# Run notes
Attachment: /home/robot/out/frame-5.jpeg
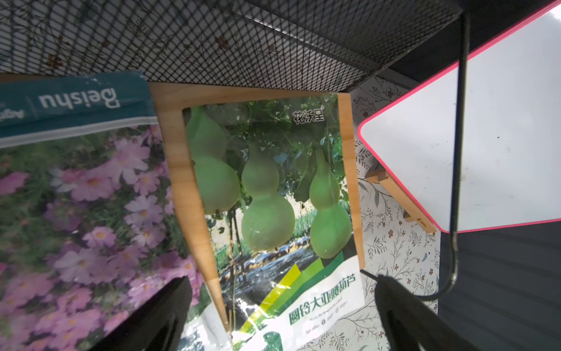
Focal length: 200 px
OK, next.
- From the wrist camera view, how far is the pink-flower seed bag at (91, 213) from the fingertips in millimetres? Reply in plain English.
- The pink-flower seed bag at (91, 213) is located 95mm from the end effector's fingertips.
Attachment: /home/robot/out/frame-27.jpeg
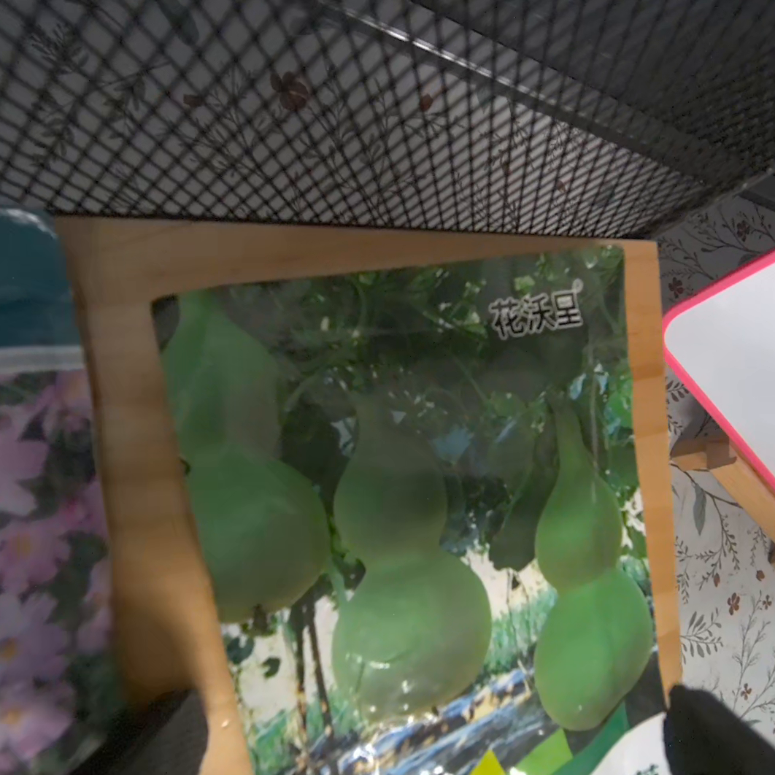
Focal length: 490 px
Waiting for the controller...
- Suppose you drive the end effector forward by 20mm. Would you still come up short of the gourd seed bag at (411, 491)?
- yes
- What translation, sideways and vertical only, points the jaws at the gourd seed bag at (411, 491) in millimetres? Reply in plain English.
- The alignment correction needed for the gourd seed bag at (411, 491) in the gripper's own frame is 4mm left and 24mm up.
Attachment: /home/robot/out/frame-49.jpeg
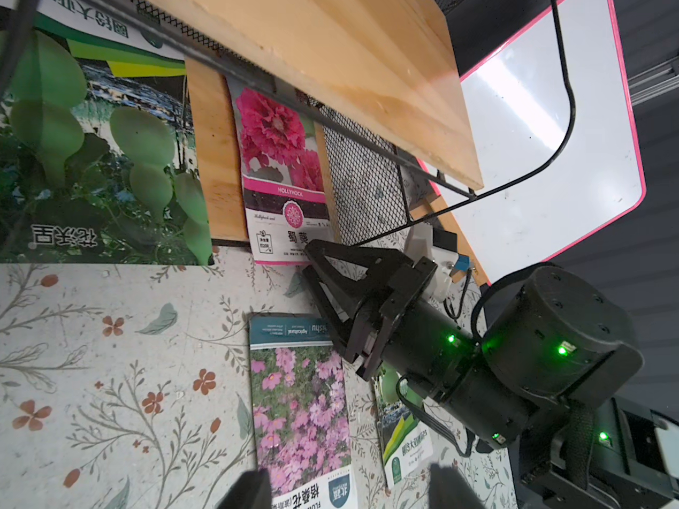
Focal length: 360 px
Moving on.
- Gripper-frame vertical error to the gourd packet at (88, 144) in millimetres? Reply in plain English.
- Seen from the wrist camera, the gourd packet at (88, 144) sits off the gripper axis vertically, at 61mm up.
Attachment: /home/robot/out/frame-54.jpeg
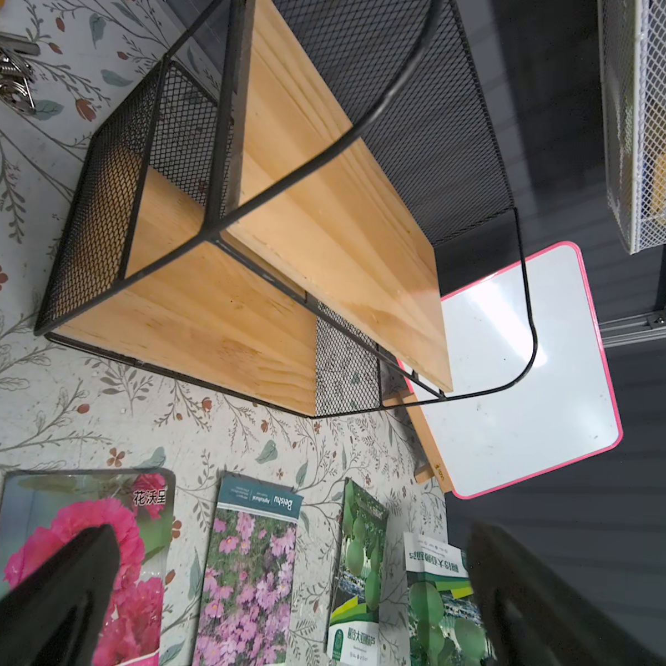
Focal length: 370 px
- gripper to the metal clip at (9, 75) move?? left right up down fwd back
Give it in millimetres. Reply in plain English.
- The move that takes the tool tip to the metal clip at (9, 75), in its own frame, is 183mm left, 118mm up and 229mm forward.
